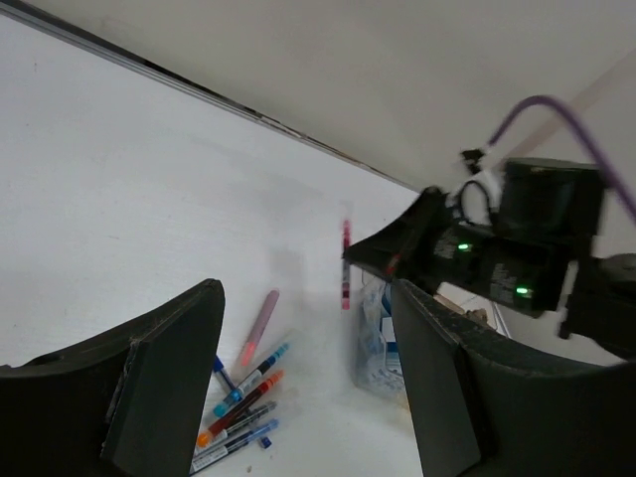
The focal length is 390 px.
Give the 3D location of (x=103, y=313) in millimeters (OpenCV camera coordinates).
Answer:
(-187, 60, 333)

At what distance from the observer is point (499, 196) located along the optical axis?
0.292 meters

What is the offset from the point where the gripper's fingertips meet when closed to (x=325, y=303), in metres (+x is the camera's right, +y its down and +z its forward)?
(0.012, 0.060, 0.353)

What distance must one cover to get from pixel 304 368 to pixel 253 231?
0.593 ft

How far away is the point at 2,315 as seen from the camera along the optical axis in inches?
11.37

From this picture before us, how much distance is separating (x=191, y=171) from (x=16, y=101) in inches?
7.24

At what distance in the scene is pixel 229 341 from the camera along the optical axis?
0.390 m

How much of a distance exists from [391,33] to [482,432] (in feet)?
2.108

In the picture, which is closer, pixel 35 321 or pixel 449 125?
pixel 35 321

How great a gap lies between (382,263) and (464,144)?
55.7 cm

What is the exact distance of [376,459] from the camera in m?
0.421

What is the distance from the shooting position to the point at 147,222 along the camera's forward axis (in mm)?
409

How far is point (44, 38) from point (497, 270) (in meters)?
0.564

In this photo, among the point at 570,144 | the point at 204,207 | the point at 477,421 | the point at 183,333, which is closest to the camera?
the point at 477,421

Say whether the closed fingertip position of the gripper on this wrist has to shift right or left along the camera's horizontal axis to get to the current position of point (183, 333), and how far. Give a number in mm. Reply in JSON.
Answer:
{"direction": "left", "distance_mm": 31}

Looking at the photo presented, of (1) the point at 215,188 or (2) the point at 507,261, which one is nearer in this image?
(2) the point at 507,261

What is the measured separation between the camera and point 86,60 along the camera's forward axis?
0.484m

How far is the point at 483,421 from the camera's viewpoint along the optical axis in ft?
0.214

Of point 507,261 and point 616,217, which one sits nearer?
point 507,261

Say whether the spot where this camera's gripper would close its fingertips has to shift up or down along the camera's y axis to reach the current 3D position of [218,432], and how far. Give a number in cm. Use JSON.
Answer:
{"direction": "down", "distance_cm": 14.3}

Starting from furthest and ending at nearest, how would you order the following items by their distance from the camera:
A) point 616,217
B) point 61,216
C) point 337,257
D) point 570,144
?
1. point 570,144
2. point 616,217
3. point 337,257
4. point 61,216

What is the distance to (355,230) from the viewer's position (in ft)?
2.087

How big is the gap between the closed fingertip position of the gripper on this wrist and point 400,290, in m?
0.038

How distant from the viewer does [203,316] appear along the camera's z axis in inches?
4.82

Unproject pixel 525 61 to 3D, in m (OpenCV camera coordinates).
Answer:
(0.362, -0.324, 0.682)

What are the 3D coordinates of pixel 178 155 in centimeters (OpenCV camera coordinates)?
(-17.9, -11.2, 48.8)

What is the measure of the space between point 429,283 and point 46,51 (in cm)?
51.1
